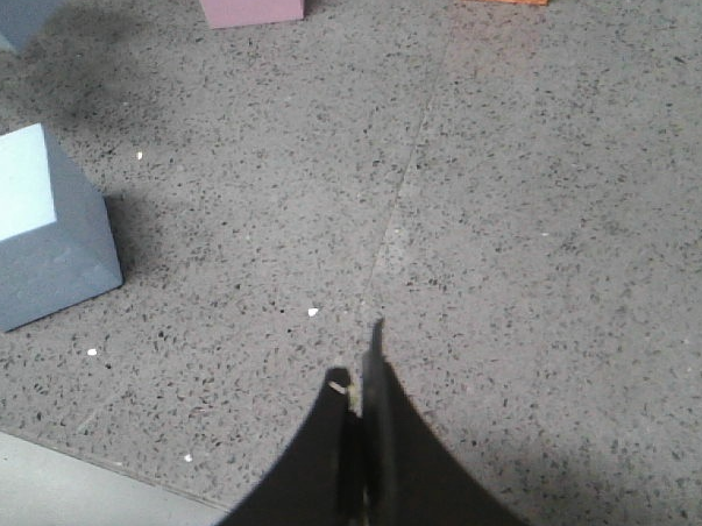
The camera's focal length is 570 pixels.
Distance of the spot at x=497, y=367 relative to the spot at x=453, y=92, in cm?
15.6

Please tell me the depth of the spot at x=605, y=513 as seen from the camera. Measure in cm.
21.0

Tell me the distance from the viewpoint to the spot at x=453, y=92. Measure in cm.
31.4

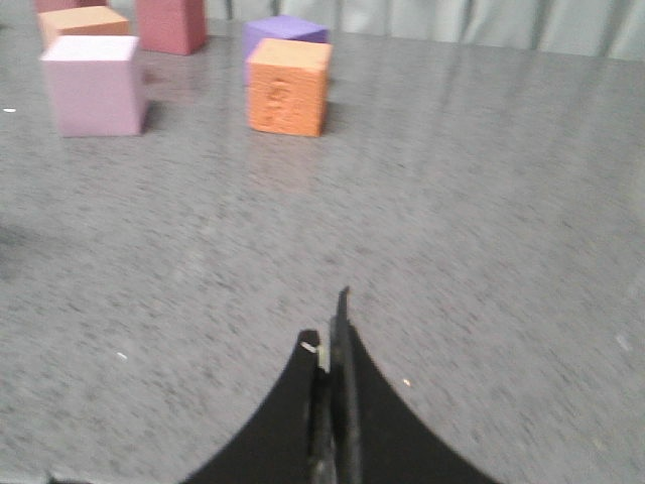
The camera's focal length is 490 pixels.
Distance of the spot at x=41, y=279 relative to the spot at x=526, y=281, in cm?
26.7

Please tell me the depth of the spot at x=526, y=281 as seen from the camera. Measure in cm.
28.7

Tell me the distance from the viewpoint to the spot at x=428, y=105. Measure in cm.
49.3

